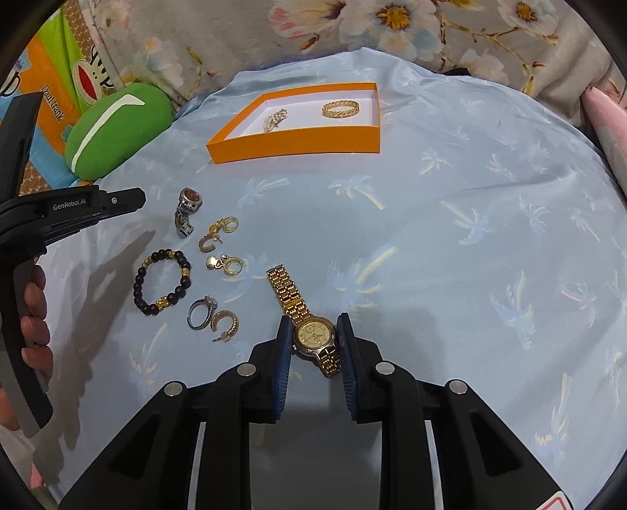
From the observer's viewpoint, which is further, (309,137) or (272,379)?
(309,137)

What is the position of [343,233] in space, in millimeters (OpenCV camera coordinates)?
(20, -21, 168)

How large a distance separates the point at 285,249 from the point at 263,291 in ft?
0.113

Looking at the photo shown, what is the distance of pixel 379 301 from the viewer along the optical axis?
0.133m

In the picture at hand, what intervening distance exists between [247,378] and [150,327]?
12.3 cm

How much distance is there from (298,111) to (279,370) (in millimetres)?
390

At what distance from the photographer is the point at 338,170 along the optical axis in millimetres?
218

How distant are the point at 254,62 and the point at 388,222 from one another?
55.7 centimetres

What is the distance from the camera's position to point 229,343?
131 millimetres

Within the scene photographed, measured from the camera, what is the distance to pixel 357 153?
23.3 cm

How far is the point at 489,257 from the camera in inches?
5.35

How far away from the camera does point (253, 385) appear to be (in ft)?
0.235

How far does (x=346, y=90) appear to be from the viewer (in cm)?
33.4

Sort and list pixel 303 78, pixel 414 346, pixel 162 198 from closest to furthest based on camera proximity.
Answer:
pixel 414 346
pixel 162 198
pixel 303 78

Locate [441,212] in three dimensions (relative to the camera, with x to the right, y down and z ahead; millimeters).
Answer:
(97, -40, 166)

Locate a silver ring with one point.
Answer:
[202,312]

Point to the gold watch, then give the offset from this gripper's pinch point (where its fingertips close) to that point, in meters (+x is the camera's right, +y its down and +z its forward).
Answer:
[313,335], offset (-0.002, -0.001, -0.013)

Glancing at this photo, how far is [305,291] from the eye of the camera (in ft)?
0.476

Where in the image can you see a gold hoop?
(225, 323)

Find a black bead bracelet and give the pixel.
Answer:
[162, 282]

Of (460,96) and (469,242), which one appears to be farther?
(460,96)
